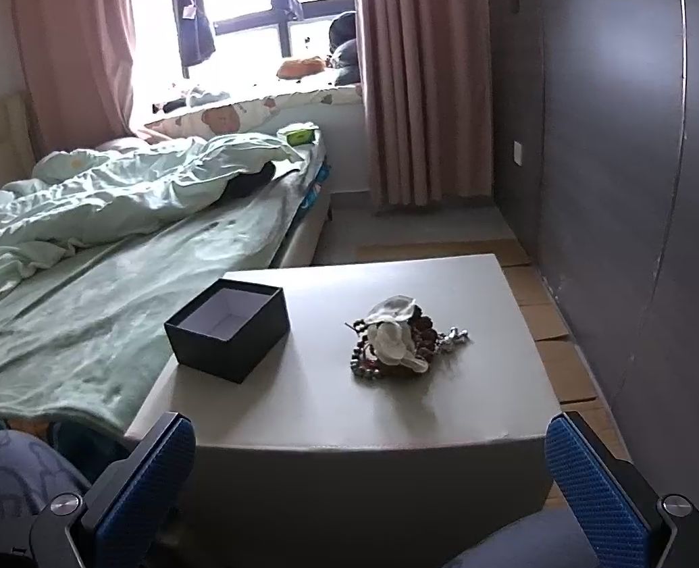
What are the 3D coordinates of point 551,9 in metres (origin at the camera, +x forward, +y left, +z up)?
(0.918, -0.577, 0.812)

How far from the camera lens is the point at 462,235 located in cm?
172.4

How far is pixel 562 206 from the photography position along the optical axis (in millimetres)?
1114

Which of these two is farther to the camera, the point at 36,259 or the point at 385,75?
the point at 385,75

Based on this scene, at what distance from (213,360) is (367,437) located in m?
0.193

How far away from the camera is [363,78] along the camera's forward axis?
1709 mm

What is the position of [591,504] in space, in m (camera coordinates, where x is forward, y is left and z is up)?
(0.074, -0.055, -0.050)

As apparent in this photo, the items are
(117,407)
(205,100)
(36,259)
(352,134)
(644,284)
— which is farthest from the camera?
(205,100)

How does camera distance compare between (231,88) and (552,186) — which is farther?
(231,88)

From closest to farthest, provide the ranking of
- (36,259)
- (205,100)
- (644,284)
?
1. (644,284)
2. (36,259)
3. (205,100)

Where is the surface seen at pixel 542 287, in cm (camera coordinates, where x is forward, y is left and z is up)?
(131.0, -65.5, -0.8)

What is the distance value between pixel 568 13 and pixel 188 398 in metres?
1.200

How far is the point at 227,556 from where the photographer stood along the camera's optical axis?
1.668ft

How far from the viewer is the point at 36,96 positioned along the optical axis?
70.80 inches

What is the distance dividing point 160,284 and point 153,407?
0.313m

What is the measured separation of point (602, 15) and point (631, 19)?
0.433ft

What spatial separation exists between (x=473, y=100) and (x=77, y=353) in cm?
180.5

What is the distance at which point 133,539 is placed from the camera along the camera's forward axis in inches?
2.69

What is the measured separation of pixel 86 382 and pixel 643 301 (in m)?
0.961

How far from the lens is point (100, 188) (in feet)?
4.085

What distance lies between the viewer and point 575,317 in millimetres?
1051

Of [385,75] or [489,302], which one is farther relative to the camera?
[385,75]

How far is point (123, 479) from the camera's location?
0.244ft
